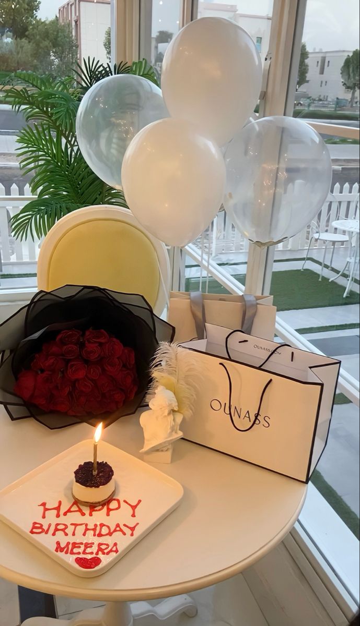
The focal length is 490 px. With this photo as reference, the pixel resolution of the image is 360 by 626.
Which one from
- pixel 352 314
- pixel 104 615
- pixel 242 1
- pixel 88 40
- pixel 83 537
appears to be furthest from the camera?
pixel 88 40

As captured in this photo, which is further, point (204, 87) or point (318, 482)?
point (318, 482)

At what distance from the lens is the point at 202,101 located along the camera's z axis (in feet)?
3.46

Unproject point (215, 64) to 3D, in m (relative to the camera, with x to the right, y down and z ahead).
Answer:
(0.07, -0.52, 1.03)

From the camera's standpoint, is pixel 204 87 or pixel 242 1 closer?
pixel 204 87

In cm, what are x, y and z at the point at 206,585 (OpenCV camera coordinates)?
(4, 40, 72)

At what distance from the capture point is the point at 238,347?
102 centimetres

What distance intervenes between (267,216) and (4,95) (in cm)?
158

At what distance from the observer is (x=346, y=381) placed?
134cm

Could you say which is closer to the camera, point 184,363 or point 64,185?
point 184,363

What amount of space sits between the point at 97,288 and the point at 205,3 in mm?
1635

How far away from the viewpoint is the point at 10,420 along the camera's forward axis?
3.42ft

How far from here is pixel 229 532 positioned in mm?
796

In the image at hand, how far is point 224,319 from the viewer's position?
1.13 metres

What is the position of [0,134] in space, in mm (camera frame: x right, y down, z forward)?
(-942, -940, 2582)

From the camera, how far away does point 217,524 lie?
811 millimetres

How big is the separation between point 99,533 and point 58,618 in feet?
2.92

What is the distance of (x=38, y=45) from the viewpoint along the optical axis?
2.47m

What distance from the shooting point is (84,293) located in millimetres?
1074

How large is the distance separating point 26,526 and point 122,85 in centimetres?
124

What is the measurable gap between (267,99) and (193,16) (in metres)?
0.99

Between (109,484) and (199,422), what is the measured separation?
0.76 ft

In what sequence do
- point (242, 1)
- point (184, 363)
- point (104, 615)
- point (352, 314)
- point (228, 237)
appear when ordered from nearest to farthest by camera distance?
1. point (184, 363)
2. point (104, 615)
3. point (352, 314)
4. point (242, 1)
5. point (228, 237)
